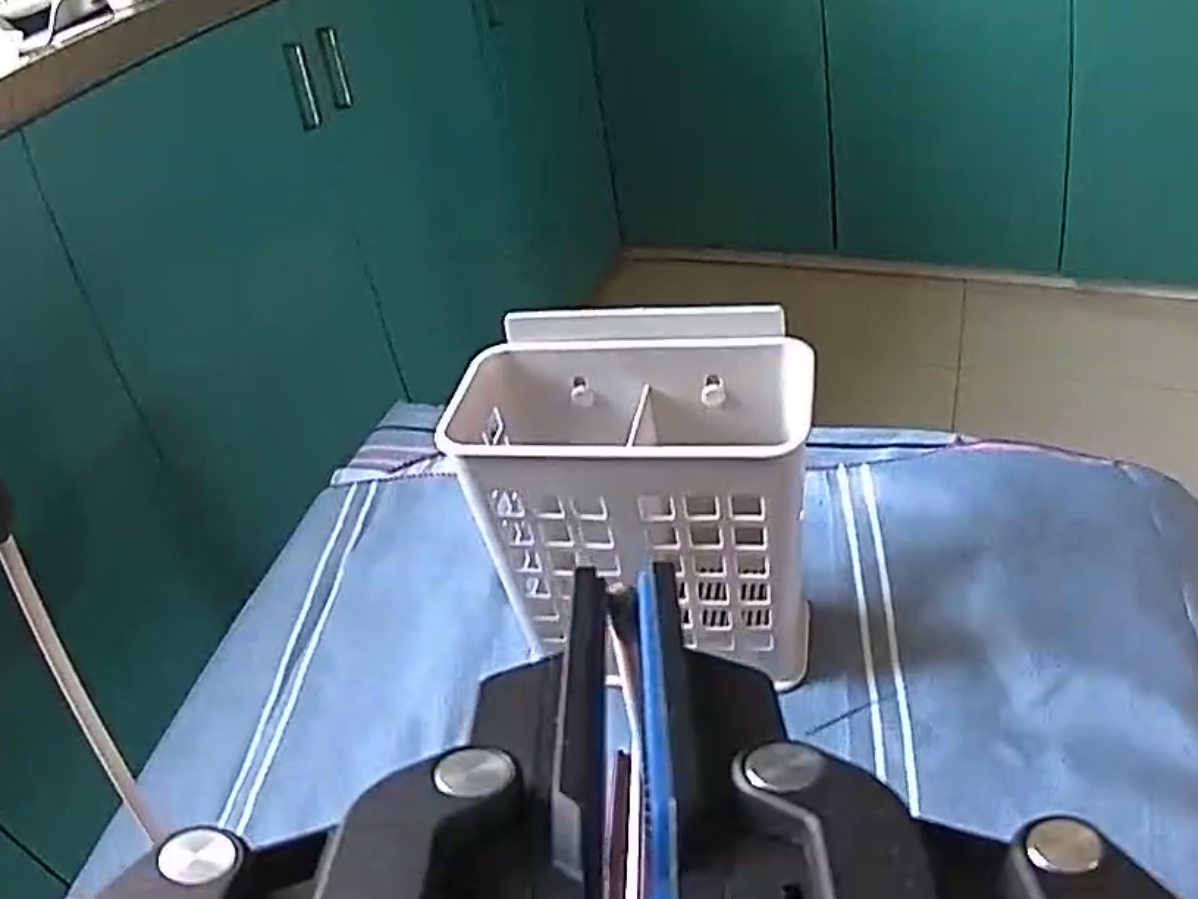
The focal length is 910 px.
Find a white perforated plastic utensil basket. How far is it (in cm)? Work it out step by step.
Location: (640, 498)
Opposite edges: (460, 489), (803, 498)
Size in pixels = √((803 - 460)² + (498 - 489)²) = 343 px
Actual size ≈ 13.8 cm
Depth = focal length × actual size / size in pixels = 910 × 13.8 / 343 = 36.6 cm
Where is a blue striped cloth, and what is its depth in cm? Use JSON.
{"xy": [1021, 673], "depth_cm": 39.1}
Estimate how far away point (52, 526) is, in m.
0.661
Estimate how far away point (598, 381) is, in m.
0.404
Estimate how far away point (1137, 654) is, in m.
0.381
